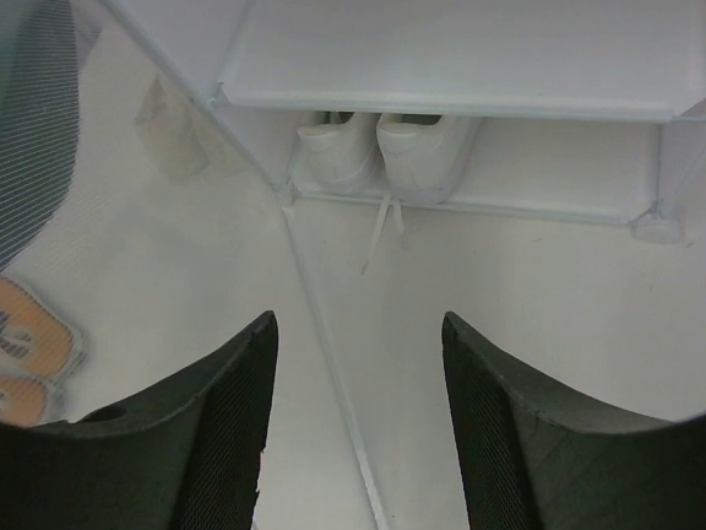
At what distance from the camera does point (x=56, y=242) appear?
68.1 cm

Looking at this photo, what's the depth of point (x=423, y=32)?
38.8 cm

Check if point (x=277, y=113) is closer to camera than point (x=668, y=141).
no

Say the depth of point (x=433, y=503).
42.6 cm

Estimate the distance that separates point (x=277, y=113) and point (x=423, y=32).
17.2 cm

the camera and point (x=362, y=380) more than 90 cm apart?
no

